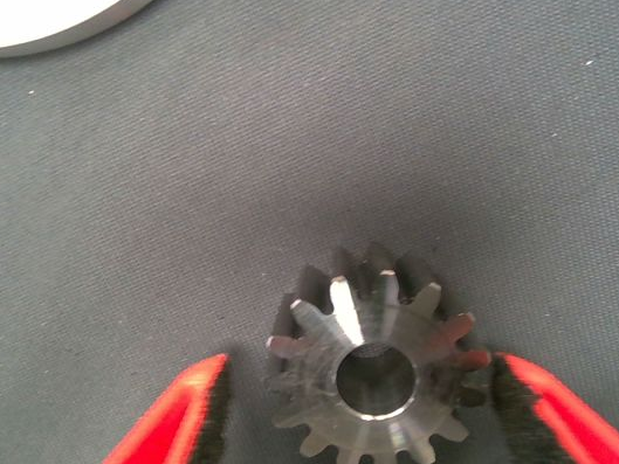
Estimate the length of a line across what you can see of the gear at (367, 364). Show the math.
True size: about 3.5 cm
Opposite edges: (304, 298), (433, 433)
Size in pixels = sqrt((433 - 304)^2 + (433 - 298)^2) = 187 px
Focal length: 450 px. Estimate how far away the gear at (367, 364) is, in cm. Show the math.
Depth = focal length * true size / size in pixels = 450 * 3.5 / 187 = 8.4 cm
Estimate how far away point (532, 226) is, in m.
0.10
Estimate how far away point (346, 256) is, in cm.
9.6
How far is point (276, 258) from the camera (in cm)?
10.1
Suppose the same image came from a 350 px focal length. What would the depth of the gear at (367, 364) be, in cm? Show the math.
Depth = focal length * true size / size in pixels = 350 * 3.5 / 187 = 6.6 cm
